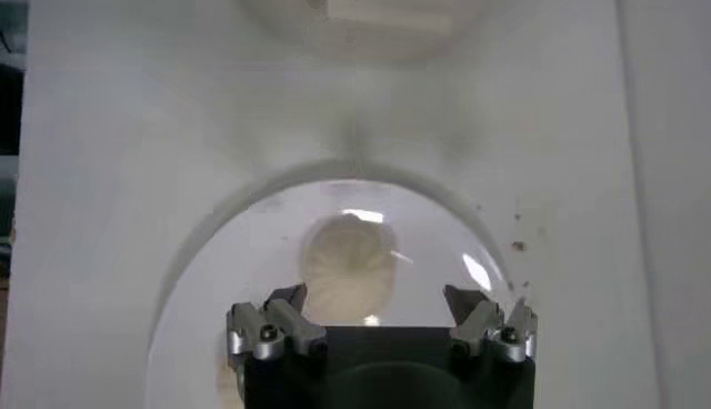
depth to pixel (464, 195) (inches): 14.4
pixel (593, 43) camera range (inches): 16.2
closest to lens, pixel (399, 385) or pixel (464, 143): pixel (399, 385)
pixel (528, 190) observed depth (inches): 14.9
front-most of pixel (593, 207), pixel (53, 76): pixel (53, 76)
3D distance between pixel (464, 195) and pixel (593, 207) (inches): 5.8
